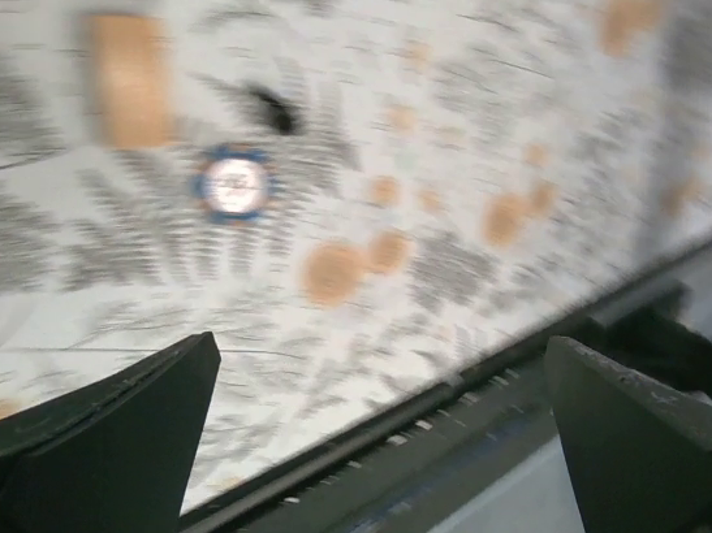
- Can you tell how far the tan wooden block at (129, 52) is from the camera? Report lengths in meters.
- 0.215 m
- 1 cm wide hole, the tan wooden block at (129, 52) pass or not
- No
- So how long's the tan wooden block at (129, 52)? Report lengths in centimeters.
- 5.1 cm
